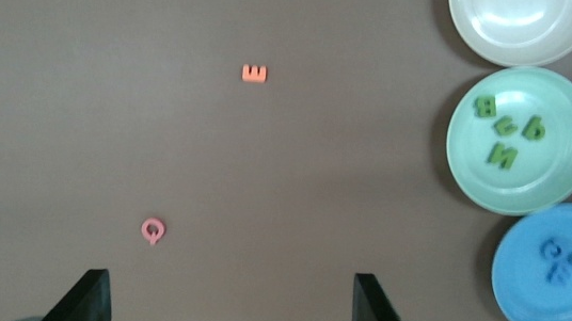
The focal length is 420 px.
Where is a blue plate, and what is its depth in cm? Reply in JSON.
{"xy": [533, 308], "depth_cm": 58.5}
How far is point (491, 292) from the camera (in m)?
0.599
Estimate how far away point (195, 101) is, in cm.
58.6
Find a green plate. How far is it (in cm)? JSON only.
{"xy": [563, 164], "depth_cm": 56.4}
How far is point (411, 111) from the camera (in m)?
0.576
